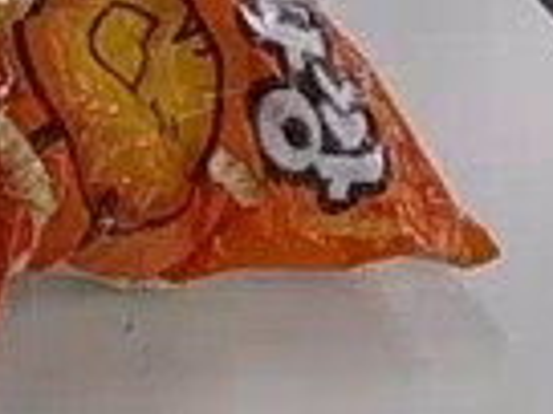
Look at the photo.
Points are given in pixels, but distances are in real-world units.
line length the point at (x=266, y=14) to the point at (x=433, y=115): 182 millimetres
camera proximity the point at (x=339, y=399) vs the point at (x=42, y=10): the point at (x=42, y=10)
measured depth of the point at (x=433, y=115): 441 millimetres
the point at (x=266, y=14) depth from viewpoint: 280 millimetres
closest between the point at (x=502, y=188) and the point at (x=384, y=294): the point at (x=384, y=294)
